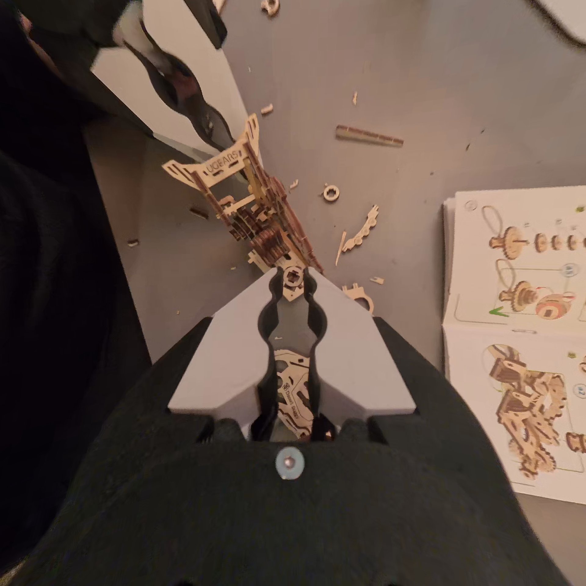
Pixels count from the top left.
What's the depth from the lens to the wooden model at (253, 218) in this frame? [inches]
Around 6.3 inches

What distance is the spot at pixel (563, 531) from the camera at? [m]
Around 0.138 meters

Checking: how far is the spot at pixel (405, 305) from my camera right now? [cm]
Around 17.3 centimeters

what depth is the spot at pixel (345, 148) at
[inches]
Around 7.8 inches

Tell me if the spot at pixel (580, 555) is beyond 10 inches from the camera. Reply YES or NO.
NO

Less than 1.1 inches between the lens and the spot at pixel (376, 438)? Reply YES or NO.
NO

